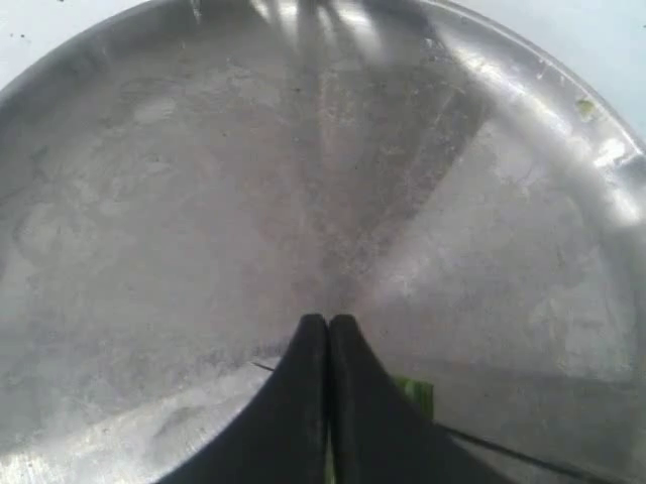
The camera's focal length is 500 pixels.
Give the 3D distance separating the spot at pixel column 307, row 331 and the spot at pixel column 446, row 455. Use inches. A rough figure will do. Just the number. 2
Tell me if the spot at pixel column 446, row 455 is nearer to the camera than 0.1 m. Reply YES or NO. YES
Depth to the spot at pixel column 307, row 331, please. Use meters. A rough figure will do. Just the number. 0.10
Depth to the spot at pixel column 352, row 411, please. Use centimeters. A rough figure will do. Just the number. 8
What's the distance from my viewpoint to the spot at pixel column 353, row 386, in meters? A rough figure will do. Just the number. 0.08
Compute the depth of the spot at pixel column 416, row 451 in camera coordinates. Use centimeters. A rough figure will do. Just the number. 7
